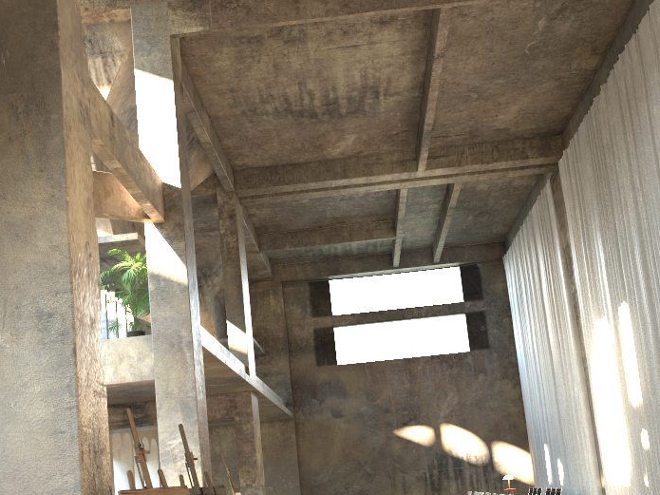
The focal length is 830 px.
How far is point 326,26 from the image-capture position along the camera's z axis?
15246 mm

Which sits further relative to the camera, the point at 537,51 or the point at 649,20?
the point at 537,51

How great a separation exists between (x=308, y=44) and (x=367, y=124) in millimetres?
3872

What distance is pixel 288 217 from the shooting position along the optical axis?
25.0 meters

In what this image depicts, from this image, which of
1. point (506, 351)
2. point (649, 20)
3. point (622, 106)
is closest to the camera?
point (649, 20)

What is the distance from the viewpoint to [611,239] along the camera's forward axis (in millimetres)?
17112

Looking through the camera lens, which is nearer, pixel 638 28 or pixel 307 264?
pixel 638 28

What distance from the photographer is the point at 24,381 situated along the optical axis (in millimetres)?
5558

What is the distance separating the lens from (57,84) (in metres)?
6.14

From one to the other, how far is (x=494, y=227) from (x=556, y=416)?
7.59 meters

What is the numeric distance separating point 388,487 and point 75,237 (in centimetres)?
2375

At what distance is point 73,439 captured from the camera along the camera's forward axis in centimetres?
543

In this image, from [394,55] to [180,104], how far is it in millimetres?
4551

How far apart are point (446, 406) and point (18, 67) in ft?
79.3

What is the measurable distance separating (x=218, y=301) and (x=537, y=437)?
11.3 meters

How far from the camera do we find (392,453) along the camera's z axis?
28.2 m

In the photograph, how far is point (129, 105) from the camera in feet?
51.5

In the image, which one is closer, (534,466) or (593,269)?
(593,269)

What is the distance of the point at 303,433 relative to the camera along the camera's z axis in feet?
93.6

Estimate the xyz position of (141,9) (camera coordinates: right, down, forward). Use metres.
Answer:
(-3.02, -3.78, 14.10)

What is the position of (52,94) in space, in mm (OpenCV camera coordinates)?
(-1958, -1065, 6118)

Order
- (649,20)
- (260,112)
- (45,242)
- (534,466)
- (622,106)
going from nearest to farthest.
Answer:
(45,242)
(649,20)
(622,106)
(260,112)
(534,466)

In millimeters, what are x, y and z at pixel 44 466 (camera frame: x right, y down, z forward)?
(-1889, 1442, 5395)
